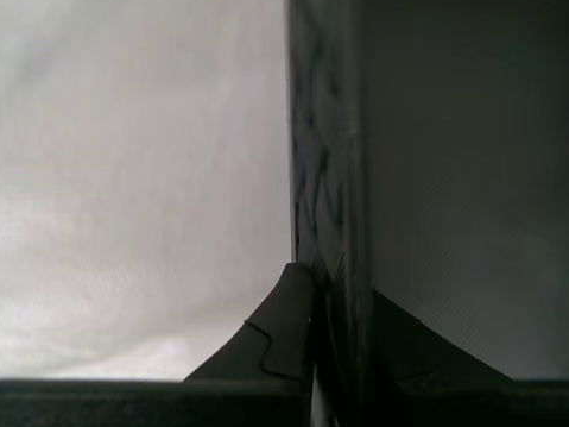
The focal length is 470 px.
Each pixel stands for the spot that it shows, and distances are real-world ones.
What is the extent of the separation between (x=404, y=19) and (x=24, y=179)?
0.161 meters

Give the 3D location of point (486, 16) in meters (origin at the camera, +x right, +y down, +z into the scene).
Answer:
(0.070, -0.068, 0.161)

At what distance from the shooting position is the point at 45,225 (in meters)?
0.192

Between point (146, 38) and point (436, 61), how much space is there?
0.120 metres

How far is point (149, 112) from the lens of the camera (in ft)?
0.649

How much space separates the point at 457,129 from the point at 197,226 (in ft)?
0.362

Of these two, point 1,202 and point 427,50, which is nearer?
point 427,50

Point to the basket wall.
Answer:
(327,154)

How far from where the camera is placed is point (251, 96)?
0.669 feet

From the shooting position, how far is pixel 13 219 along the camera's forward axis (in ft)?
0.623

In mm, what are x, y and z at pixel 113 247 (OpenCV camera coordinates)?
(-73, 15, 196)

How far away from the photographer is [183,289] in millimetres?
200

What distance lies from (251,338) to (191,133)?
14.7cm

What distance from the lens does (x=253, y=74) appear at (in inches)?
8.02

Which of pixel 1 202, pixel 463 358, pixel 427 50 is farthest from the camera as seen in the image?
pixel 1 202

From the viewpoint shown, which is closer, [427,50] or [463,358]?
[463,358]

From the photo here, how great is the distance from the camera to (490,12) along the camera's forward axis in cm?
16.2

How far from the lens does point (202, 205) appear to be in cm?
20.1
